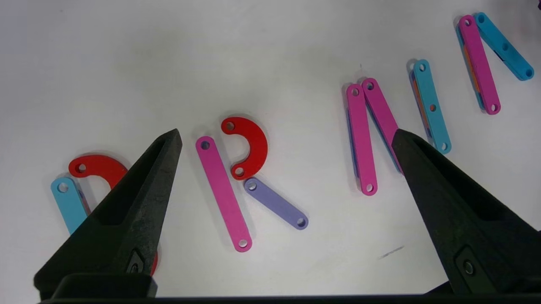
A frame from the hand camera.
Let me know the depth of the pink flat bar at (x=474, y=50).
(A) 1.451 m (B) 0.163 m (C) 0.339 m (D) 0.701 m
C
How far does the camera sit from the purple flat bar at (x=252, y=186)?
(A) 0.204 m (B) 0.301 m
B
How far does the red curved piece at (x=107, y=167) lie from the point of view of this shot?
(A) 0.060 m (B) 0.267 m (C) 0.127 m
B
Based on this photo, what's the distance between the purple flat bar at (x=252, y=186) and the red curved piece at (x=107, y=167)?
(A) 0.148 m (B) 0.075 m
A
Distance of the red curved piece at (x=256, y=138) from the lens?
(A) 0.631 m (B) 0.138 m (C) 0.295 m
C
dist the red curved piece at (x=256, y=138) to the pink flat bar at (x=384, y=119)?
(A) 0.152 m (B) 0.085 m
A
